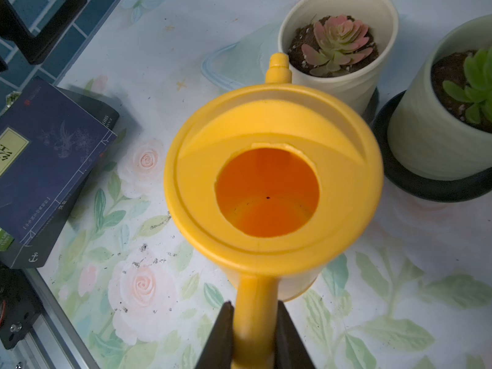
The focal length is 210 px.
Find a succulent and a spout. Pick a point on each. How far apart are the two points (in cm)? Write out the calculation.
Succulent: at (340, 37), depth: about 19.9 cm
Spout: at (278, 74), depth: about 11.2 cm
Offset across the image: about 10.7 cm
Depth offset = 19.9 - 11.2 = 8.7 cm
Total distance = sqrt(offset across the image^2 + depth offset^2) = sqrt(10.7^2 + 8.7^2) = 13.8 cm
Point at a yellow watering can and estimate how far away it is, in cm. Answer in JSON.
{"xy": [249, 141], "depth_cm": 9.3}
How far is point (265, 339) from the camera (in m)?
0.065
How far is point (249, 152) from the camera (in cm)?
9.3
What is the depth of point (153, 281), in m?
0.287
